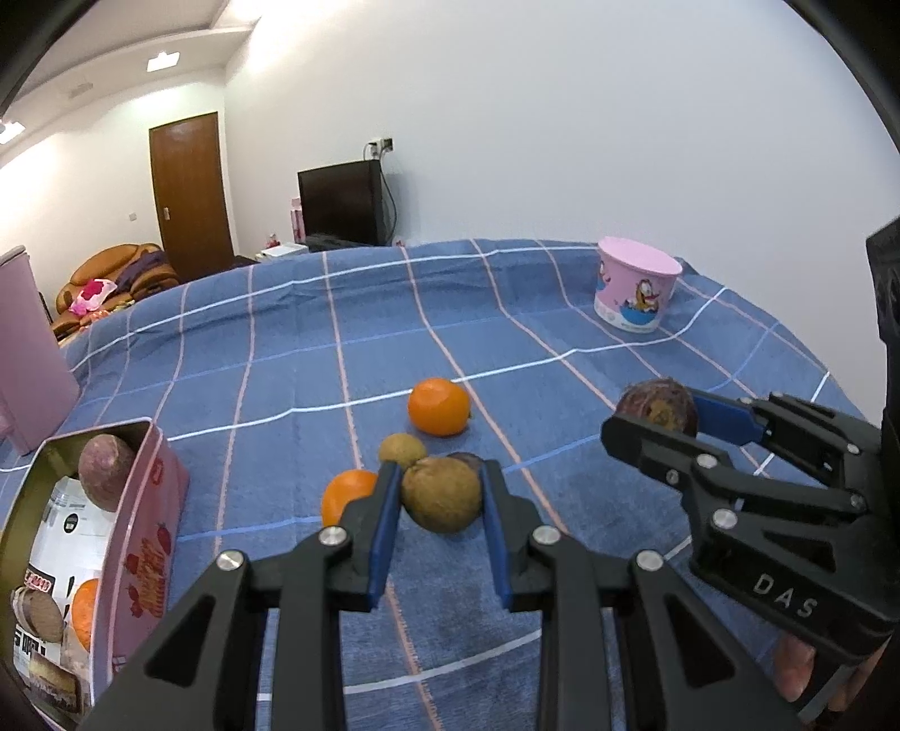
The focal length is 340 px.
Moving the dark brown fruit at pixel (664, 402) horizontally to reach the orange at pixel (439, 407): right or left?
left

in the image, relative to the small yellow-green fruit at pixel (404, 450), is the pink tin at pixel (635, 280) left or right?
right

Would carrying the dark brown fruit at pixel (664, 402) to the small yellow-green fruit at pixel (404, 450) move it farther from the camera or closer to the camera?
farther

